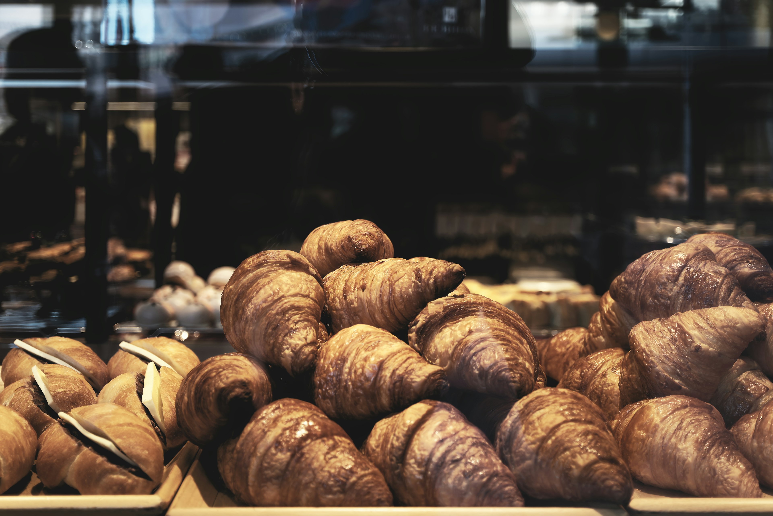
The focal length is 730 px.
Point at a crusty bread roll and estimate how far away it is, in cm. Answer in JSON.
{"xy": [96, 459], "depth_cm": 57.6}
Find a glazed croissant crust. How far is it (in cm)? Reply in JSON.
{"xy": [299, 461], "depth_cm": 54.2}
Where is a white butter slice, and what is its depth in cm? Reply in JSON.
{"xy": [95, 435], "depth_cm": 59.3}
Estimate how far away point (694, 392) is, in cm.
62.6
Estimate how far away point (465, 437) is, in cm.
55.2
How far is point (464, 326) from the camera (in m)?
0.606
